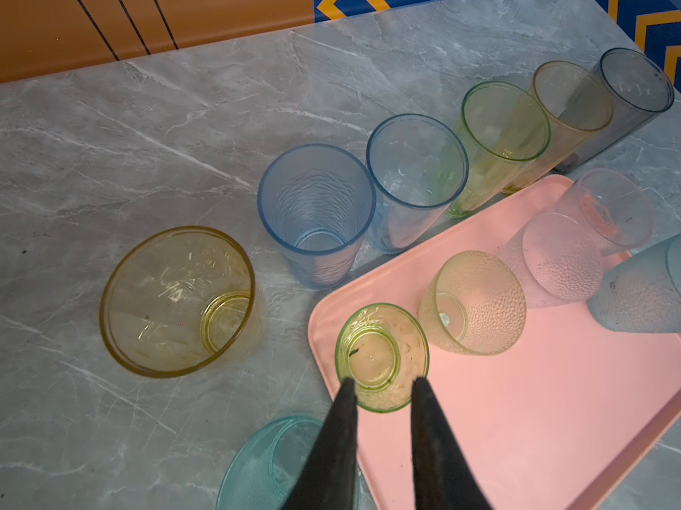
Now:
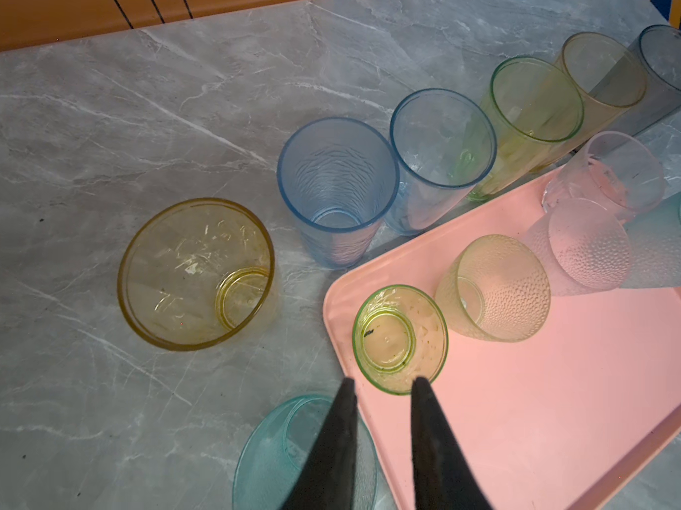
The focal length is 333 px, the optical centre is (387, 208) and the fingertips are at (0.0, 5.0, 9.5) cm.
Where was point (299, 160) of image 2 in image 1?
[279, 185]
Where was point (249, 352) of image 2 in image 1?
[235, 377]
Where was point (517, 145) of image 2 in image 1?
[489, 165]
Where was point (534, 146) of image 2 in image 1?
[505, 165]
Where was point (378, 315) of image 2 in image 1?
[363, 334]
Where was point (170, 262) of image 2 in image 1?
[154, 289]
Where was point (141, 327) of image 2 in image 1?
[123, 356]
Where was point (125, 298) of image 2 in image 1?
[108, 327]
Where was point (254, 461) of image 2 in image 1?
[237, 486]
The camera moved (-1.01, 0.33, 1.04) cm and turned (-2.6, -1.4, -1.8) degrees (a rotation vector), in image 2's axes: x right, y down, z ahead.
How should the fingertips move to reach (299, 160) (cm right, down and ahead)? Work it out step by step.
Match in image 1: (279, 185)
Lens distortion: small, but non-square pixels can throw off triangulation
Depth by eye ≈ 24.2 cm
Right of the camera ≈ -6.4 cm
Down from the camera ≈ -3.3 cm
Offset = (right, down, depth) - fingertips = (-6.4, -3.3, 24.2) - (0.0, 5.0, 9.5) = (-6.4, -8.3, 14.7) cm
Between the fingers? no
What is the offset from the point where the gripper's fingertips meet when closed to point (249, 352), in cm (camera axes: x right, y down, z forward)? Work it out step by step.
Match in image 1: (235, 377)
Lens distortion: small
With the camera's turn undone = (235, 377) rotated by (2.6, 1.4, 1.8) degrees = (243, 352)
Disparity in x = 243 - 249 = -6 px, too small to triangulate
Depth by eye ≈ 30.3 cm
Right of the camera ≈ -12.5 cm
Down from the camera ≈ 12.3 cm
Offset = (right, down, depth) - fingertips = (-12.5, 12.3, 30.3) - (0.0, 5.0, 9.5) = (-12.5, 7.3, 20.8) cm
Between the fingers? no
